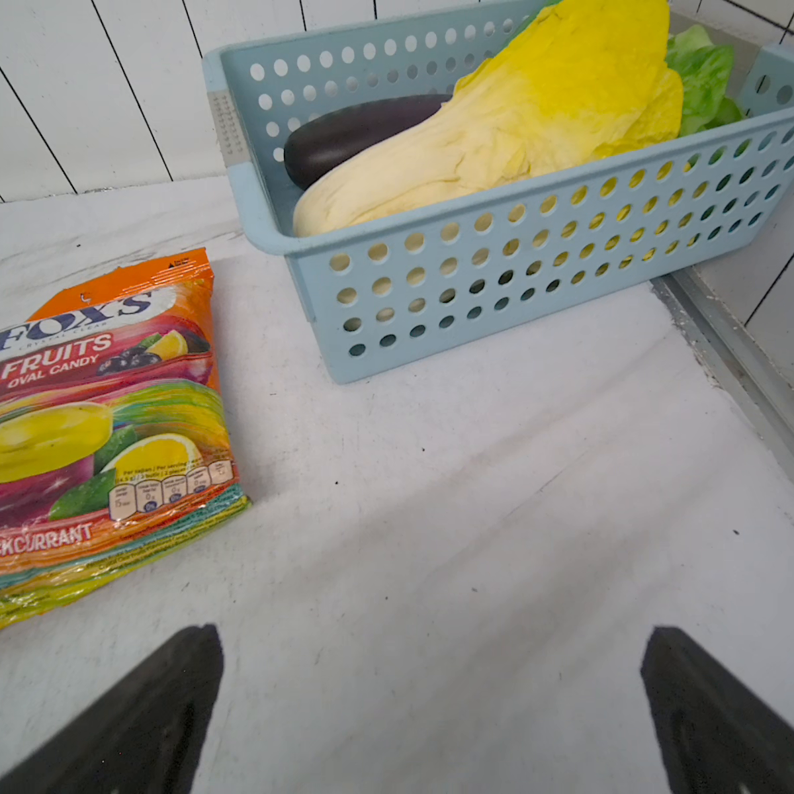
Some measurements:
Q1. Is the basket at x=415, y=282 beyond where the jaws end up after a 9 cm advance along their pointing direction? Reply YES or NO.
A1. YES

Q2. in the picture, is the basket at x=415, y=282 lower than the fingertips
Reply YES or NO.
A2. NO

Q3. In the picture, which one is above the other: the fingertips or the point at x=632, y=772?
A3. the fingertips

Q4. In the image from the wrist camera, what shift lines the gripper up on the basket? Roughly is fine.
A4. left 1 cm, then up 4 cm

